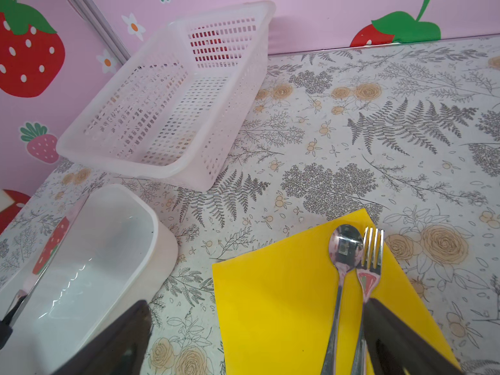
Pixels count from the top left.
[request] Depth reading at the spoon seen at (343,248)?
[a] 0.228 m [b] 0.441 m
[reply] a
[request] Where is the napkin seen at (279,302) left-right relative to the gripper fingers, and how far?
[a] right: 0.026 m [b] left: 0.026 m
[reply] a
[request] how far left or right do the fingers have to go to be in line with the spoon seen at (343,248)
[a] right: 0.093 m [b] left: 0.093 m
[reply] a
[request] How far forward until the jaws are level with the napkin seen at (279,302)?
[a] 0.153 m [b] 0.096 m
[reply] b
